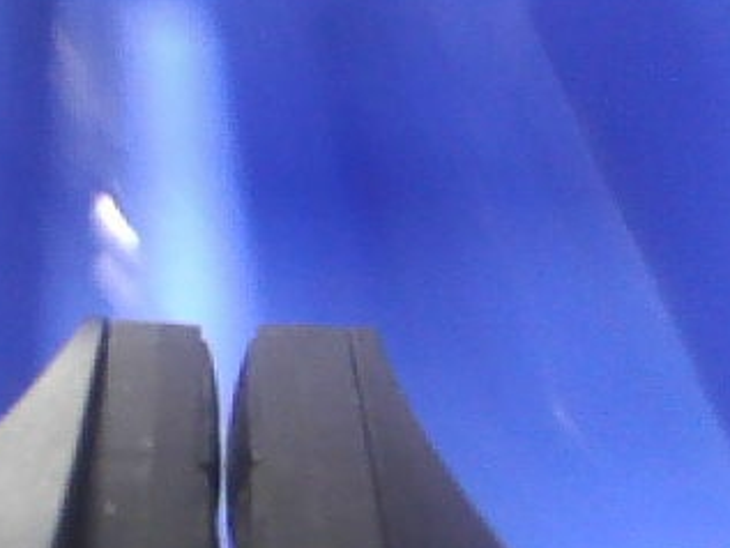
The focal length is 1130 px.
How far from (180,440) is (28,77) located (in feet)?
1.628

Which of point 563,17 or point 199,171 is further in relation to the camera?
point 563,17

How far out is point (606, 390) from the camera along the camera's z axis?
0.533m

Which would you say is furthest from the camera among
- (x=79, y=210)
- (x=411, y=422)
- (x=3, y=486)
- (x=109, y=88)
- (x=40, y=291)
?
(x=109, y=88)

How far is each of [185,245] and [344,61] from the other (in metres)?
0.177

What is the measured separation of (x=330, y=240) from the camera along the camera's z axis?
582 millimetres

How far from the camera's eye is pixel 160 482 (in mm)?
97

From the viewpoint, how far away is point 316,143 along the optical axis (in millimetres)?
630

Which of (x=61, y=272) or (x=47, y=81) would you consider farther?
(x=47, y=81)

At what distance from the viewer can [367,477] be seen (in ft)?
0.315

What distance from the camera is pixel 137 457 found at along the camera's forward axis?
0.100 m

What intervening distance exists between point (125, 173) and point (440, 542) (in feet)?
1.753

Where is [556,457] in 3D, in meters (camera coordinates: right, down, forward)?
(0.078, 0.075, 0.509)

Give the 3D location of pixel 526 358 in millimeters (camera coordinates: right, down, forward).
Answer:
(72, 37, 543)

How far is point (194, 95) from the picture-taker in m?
0.648

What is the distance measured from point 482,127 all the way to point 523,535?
0.249 meters

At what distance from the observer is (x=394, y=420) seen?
10.5 centimetres

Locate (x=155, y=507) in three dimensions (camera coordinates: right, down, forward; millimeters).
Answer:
(-17, 19, 94)

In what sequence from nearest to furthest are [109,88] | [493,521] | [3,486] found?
[3,486] < [493,521] < [109,88]

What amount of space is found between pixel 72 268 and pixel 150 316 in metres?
0.061

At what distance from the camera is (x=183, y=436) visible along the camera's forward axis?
10.3 centimetres

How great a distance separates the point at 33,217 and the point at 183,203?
84 mm
